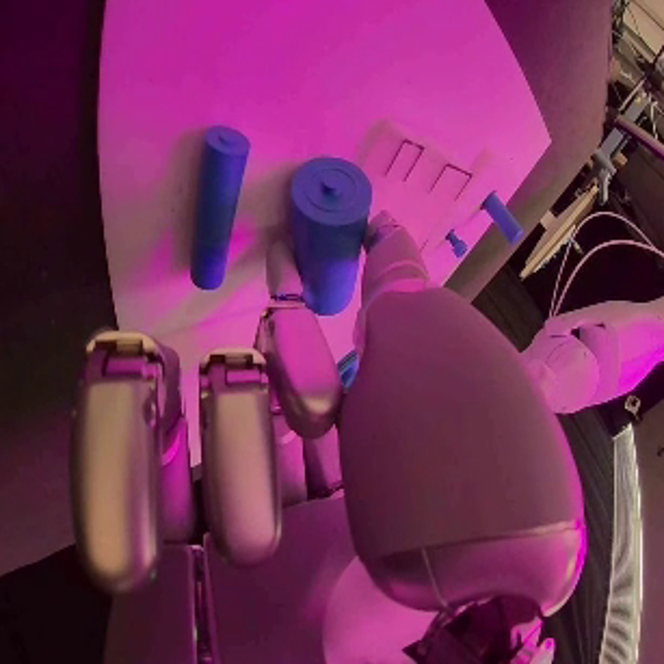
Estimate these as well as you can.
Find a short blue cylinder. Give the pixel, then the depth in cm. -> (x=332, y=230), 10.5 centimeters
Locate a slimmer blue peg and estimate the distance from the camera (cm). -> (x=217, y=202), 8.2 centimeters
